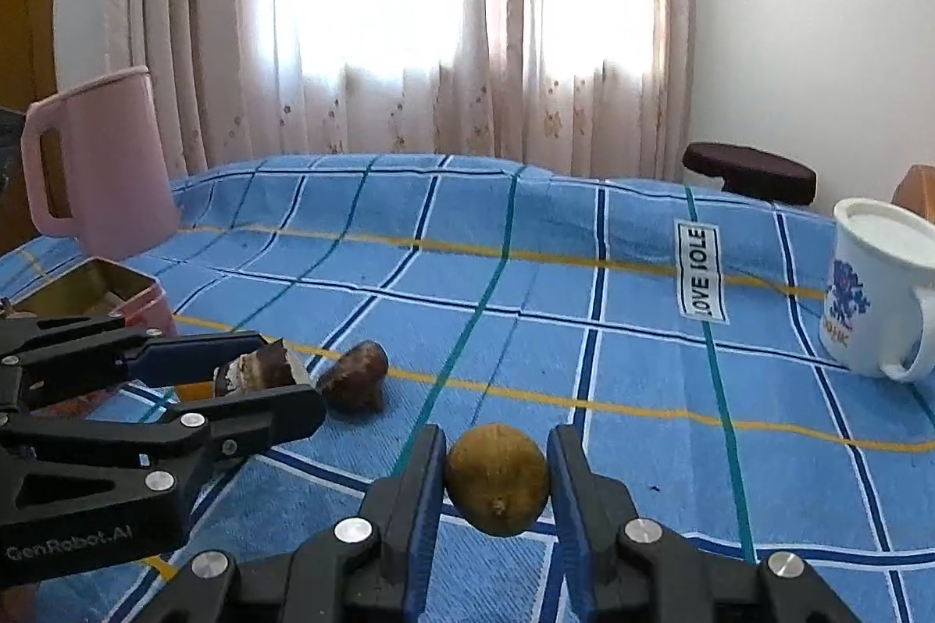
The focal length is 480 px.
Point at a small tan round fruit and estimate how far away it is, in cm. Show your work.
Pixel: (497, 484)
Endpoints: (458, 439), (537, 518)
Apparent size = √((537 − 458)² + (518 − 439)²) = 112 px
Real size ≈ 2.7 cm
Distance = focal length × real size / apparent size = 480 × 2.7 / 112 = 11.6 cm
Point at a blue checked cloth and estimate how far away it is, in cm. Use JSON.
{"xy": [519, 293], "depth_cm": 33.7}
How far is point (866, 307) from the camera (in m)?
0.231
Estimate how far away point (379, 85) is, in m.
1.204
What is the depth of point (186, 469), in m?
0.096
